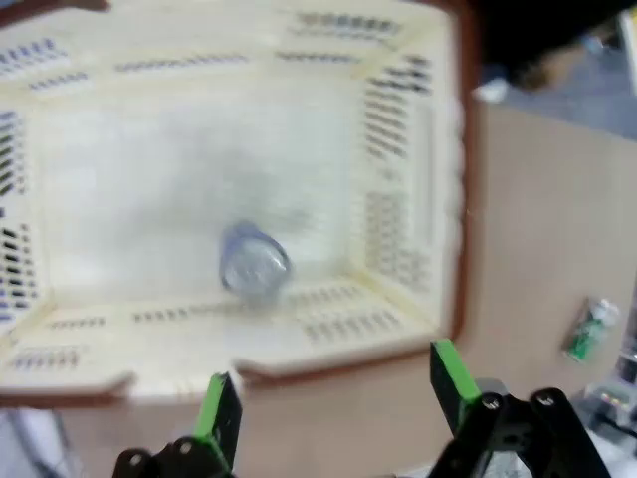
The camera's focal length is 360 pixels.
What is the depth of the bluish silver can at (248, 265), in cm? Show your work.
Actual span: about 5.3 cm
Edges: (230, 291), (270, 237)
Apparent span = sqrt((270 - 230)^2 + (291 - 237)^2) = 67 px
Depth = focal length * actual span / apparent span = 360 * 5.3 / 67 = 28.5 cm
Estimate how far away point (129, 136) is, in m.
0.325
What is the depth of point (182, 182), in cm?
35.4
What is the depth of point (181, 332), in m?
0.285
